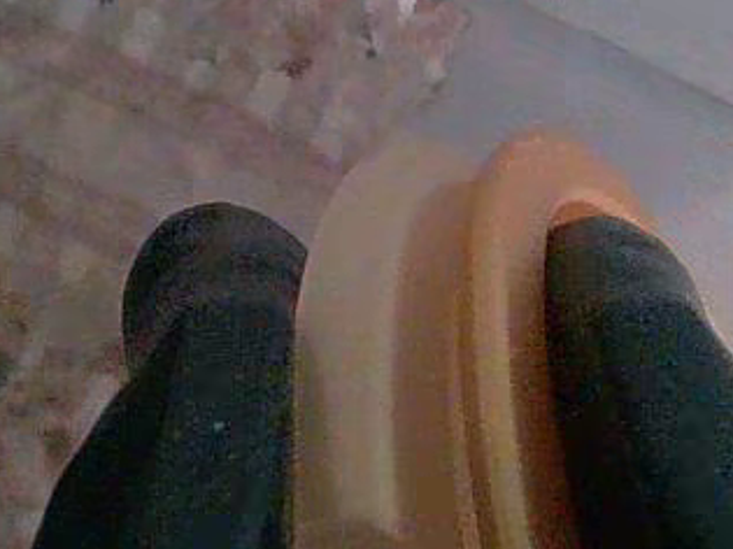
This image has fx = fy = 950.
Looking at this photo, is the point at 580,473 or the point at 645,47 farther from where the picture was taken?
=> point at 645,47
Looking at this photo, is the point at 73,417 or the orange container at 461,450 farther from where the picture was taken?
=> point at 73,417
Looking at this photo, is the point at 40,408 or the point at 394,205 farther from where the picture was taken?
=> point at 40,408
How far into the scene is the point at 727,222, counting from the camera? Give it in mm.
=> 659
what depth is the point at 136,203 at
Give it in mm.
=> 668
Straight-line distance, the point at 40,408 to the orange container at 461,450? Give it in mm.
=> 666
What is the Euclidean distance between the point at 73,417 and the point at 394,205? Give it in mm.
=> 644
